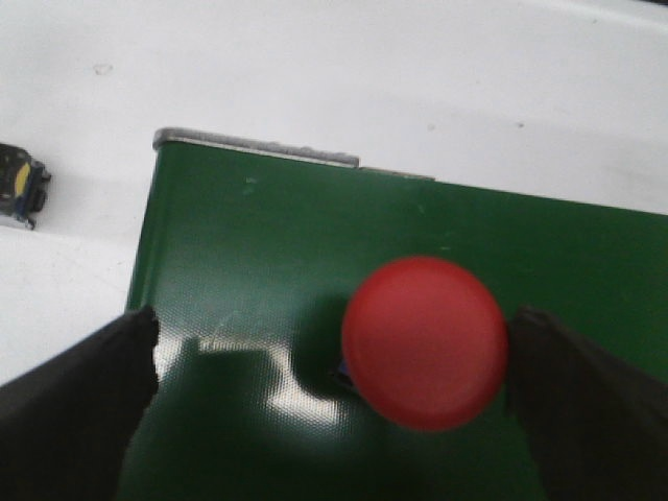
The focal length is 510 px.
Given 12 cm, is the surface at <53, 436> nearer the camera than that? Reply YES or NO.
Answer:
YES
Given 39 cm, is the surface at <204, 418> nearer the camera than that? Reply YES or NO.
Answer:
YES
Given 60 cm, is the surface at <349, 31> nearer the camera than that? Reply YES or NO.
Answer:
YES
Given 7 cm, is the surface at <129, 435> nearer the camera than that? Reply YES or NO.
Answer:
NO
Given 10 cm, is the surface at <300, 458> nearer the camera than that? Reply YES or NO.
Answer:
NO
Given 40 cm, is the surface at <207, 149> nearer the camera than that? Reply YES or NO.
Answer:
YES
